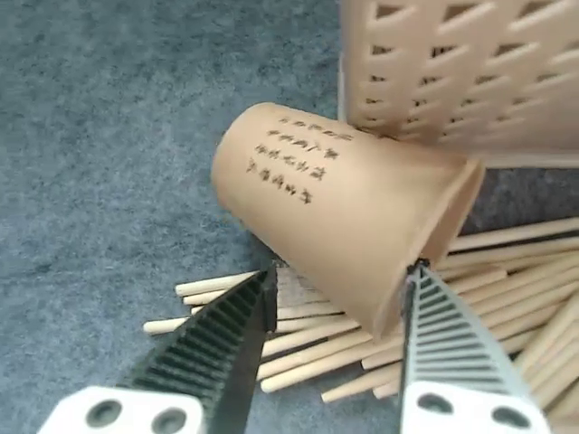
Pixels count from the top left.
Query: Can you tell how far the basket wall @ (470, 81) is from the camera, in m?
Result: 0.121 m
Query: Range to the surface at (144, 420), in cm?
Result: 7.1 cm
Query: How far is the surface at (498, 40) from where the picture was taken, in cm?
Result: 10.1 cm
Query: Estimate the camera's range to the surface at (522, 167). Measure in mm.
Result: 191 mm
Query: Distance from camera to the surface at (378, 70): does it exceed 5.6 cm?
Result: yes
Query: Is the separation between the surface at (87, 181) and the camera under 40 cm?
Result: yes
